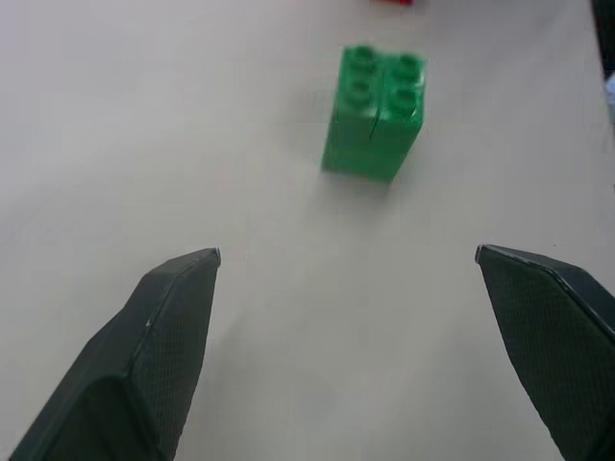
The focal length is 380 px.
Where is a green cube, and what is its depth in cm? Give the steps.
Pixel: (373, 112)
Endpoints: (365, 177), (388, 53)
Size in the image = √((388 - 365)² + (177 - 53)²) = 126 px
Physical size ≈ 4.7 cm
Distance = focal length · physical size / size in the image = 380 · 4.7 / 126 = 14.2 cm
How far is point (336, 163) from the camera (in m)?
0.154
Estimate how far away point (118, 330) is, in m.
0.061
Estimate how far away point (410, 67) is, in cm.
13.8
